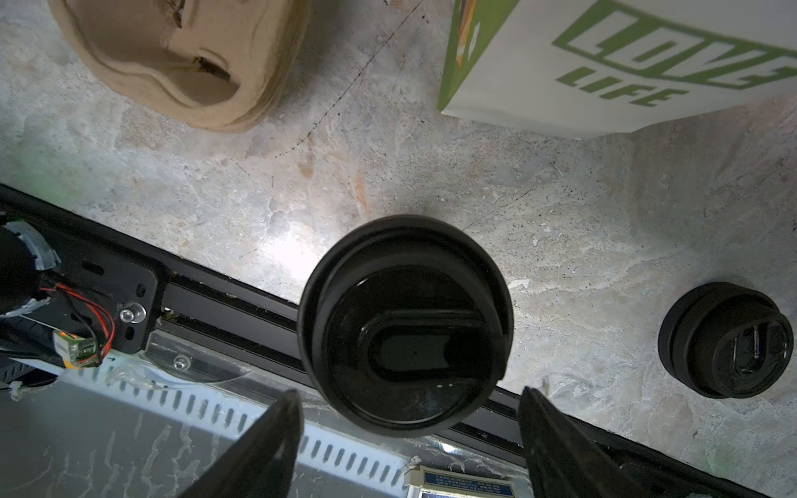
After a quarter turn clockwise, is the black lid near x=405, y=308 above or below the brown cup carrier?
[A] above
[B] below
Answer: B
Suppose a depth-based mist overlay is applied to the picture. Which of the brown cup carrier or the black lid would be hidden less by the mist?
[A] the black lid
[B] the brown cup carrier
Answer: A
Which has less clearance from the photo's top edge, the black lid or the brown cup carrier?
[A] the black lid
[B] the brown cup carrier
Answer: B
A card covers exactly one half of the image, left or right. Which half must it be if the brown cup carrier is showing?
[A] right
[B] left
Answer: A
If an ultrasonic sensor beside the lens pinged both, which echo would return last: the black lid or the brown cup carrier?
[A] the brown cup carrier
[B] the black lid
Answer: A
A curtain is lowered over the photo from its top edge. Which of the black lid or the brown cup carrier gets covered first?
[A] the black lid
[B] the brown cup carrier
Answer: B
